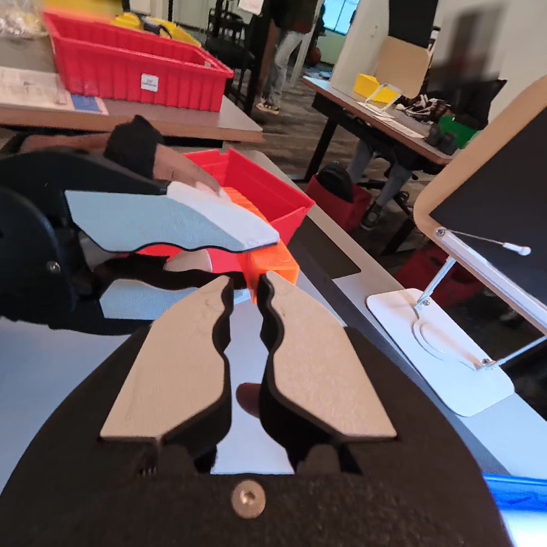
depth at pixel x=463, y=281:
185.8 centimetres
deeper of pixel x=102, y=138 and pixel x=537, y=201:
pixel x=537, y=201
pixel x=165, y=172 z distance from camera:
13.8 centimetres
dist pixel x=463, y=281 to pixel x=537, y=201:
169.9 centimetres
